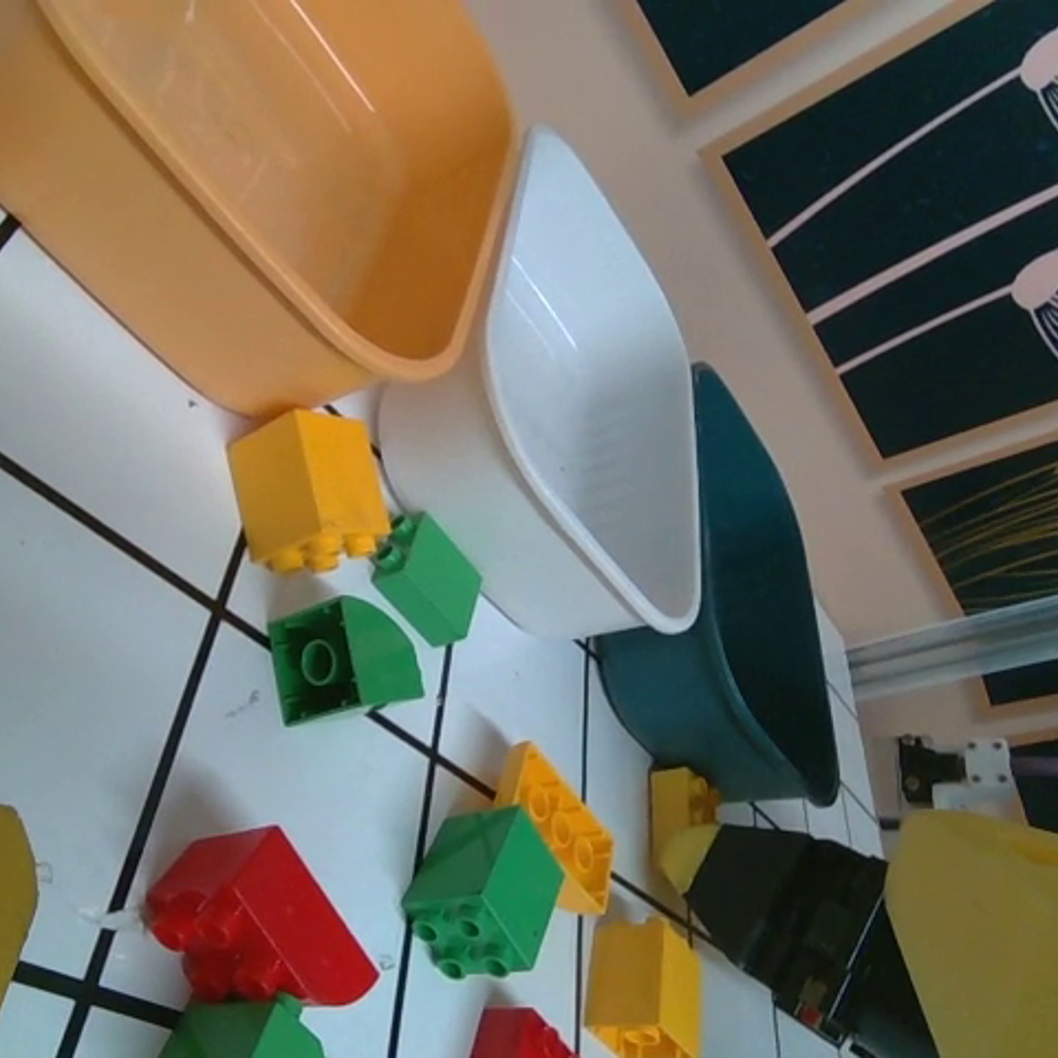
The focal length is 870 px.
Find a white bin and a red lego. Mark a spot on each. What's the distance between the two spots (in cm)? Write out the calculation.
White bin: at (587, 419), depth ≈ 49.3 cm
Red lego: at (239, 904), depth ≈ 18.8 cm
Difference across the image ≈ 19.1 cm
Depth difference = 49.3 - 18.8 = 30.5 cm
Total distance = √(difference across the image² + depth difference²) = √(19.1² + 30.5²) = 36.0 cm
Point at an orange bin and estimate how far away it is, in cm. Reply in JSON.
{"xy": [272, 177], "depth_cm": 33.3}
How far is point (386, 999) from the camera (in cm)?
25.2
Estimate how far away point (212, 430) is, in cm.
27.0
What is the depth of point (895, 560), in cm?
79.5
